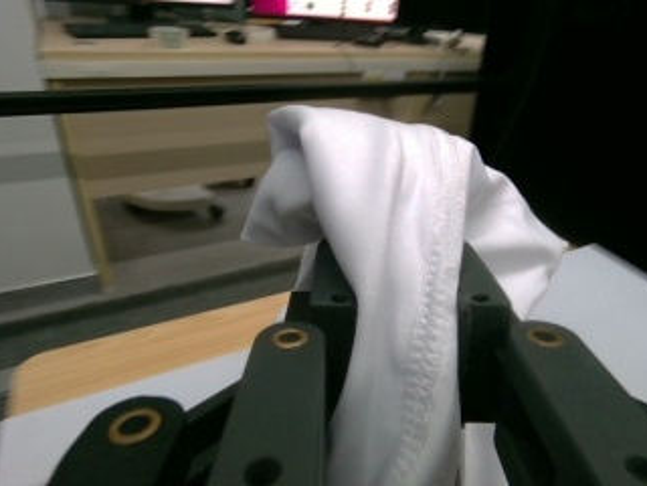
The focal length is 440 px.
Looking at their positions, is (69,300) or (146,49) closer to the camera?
(146,49)

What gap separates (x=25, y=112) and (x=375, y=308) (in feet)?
3.369

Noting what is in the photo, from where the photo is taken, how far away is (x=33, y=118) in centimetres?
115.9

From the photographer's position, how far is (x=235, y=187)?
7.238 ft

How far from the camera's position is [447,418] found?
0.077 metres

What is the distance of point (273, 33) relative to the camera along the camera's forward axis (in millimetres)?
1549

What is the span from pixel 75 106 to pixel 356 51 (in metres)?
0.895

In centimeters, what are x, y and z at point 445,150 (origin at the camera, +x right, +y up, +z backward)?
(2.8, 2.1, -9.9)

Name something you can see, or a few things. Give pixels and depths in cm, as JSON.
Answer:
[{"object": "white garment", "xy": [411, 252], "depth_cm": 8.7}]

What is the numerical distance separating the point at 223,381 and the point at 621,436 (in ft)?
1.405

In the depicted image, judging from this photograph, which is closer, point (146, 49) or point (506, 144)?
point (146, 49)

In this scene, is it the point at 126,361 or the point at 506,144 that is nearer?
the point at 126,361

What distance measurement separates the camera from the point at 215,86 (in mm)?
1039

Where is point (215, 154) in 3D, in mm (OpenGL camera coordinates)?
(-348, 285, -1440)

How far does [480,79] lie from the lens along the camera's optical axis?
136.7 centimetres

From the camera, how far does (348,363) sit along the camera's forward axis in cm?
8.2

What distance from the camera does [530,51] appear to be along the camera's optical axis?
53.10 inches
